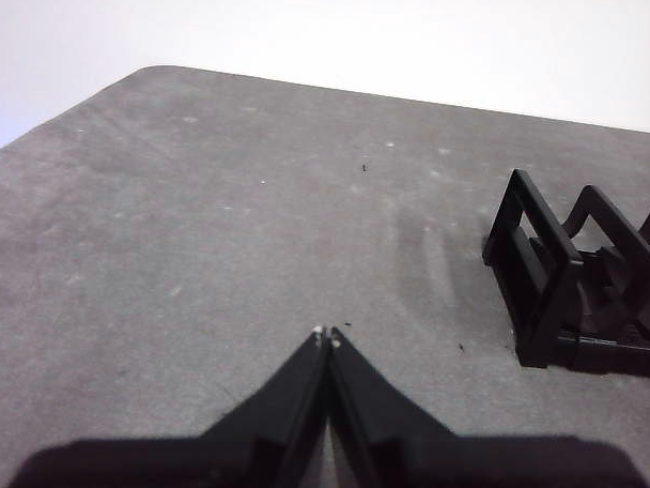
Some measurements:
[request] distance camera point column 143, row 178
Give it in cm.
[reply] It's 43.6 centimetres away.
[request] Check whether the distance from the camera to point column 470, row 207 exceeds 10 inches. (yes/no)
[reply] Yes.
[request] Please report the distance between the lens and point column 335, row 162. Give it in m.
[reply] 0.514 metres.
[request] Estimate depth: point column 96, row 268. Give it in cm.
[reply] Its depth is about 32.6 centimetres.
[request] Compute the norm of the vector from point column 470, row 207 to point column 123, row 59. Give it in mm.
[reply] About 581 millimetres.
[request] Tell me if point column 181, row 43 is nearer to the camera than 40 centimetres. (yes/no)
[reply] No.
